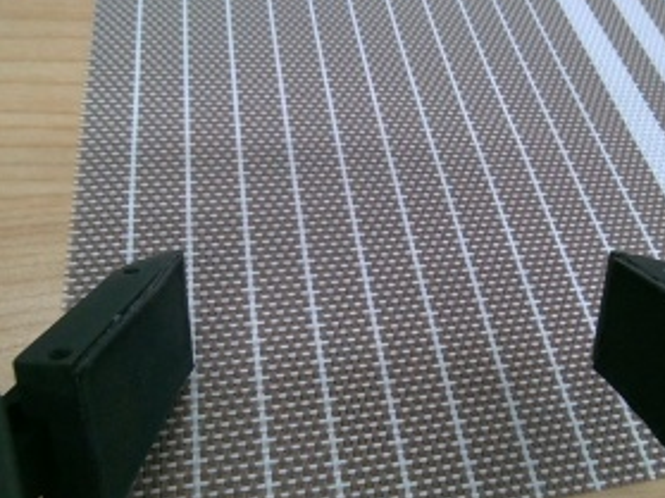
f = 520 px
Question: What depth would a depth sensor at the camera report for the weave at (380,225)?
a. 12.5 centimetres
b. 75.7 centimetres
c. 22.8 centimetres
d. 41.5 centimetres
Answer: a. 12.5 centimetres

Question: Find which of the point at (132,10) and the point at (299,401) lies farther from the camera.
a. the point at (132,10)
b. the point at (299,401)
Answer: a. the point at (132,10)

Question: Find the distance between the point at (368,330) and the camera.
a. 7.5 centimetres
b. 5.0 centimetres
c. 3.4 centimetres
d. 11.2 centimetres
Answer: d. 11.2 centimetres

